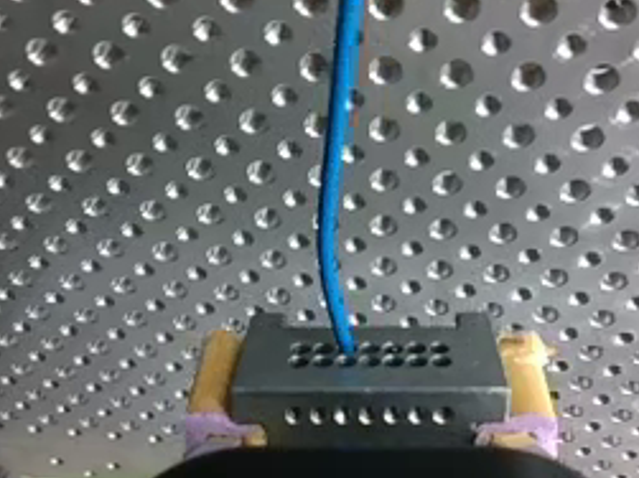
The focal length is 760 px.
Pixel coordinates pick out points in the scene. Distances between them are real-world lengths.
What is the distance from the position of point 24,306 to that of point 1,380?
6.1 centimetres

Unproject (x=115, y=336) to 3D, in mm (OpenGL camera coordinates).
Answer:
(-84, -41, -321)

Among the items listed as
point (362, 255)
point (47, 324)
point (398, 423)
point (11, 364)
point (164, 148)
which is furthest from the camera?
point (11, 364)

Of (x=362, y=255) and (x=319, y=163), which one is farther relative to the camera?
(x=362, y=255)

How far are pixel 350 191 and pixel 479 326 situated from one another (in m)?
0.129

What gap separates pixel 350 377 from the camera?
0.375ft

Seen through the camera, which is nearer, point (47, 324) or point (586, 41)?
point (586, 41)

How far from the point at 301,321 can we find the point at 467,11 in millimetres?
142

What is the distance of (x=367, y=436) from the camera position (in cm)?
11.5

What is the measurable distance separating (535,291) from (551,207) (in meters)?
0.040

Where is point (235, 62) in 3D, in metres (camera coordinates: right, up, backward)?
(-0.024, 0.051, -0.223)

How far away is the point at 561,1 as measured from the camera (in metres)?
0.195

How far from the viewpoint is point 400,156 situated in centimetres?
23.7

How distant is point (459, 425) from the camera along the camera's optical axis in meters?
0.113

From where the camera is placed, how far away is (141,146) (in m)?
0.248

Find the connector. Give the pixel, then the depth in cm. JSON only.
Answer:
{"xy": [367, 382], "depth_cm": 11.3}

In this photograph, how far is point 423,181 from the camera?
24.2 cm

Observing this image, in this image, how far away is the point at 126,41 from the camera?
0.727ft
